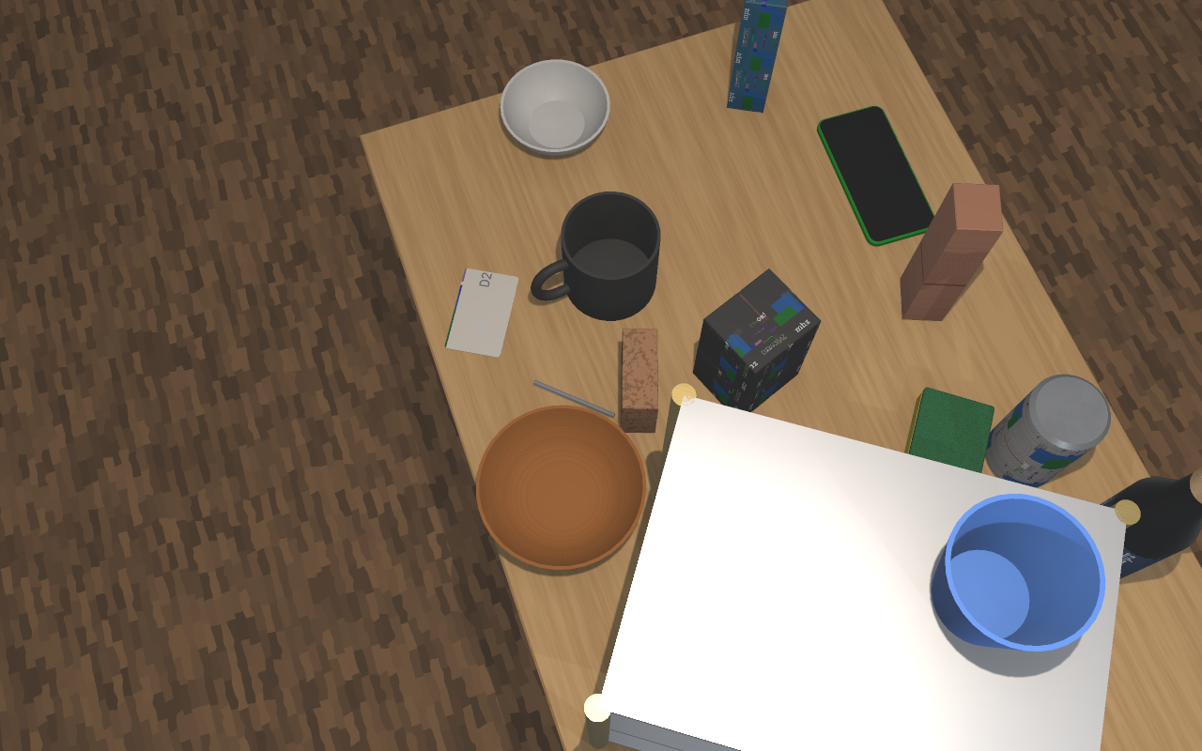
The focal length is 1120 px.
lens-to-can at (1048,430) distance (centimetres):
90.4
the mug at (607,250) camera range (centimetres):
109.6
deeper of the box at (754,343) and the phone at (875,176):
phone
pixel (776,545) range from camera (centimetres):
70.6
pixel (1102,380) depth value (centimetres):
186.9
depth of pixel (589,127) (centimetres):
114.3
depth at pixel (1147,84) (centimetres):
208.4
